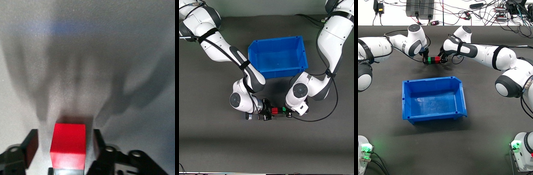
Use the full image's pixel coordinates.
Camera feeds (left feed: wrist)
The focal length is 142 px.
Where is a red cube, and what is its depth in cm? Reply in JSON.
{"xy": [68, 144], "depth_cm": 13.1}
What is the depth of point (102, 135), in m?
0.167
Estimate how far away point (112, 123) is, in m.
0.153
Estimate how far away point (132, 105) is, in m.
0.136
